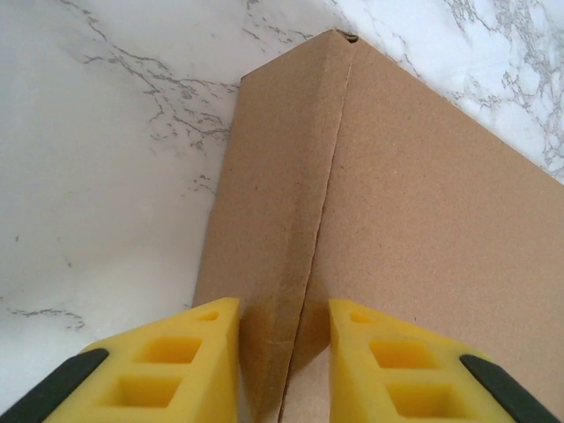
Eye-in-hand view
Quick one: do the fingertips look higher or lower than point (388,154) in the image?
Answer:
The fingertips are lower in the image.
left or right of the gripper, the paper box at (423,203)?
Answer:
Right.
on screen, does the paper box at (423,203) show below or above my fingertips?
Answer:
The paper box at (423,203) appears above the fingertips in the image.
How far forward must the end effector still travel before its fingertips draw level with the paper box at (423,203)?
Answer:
Something like 41 mm.
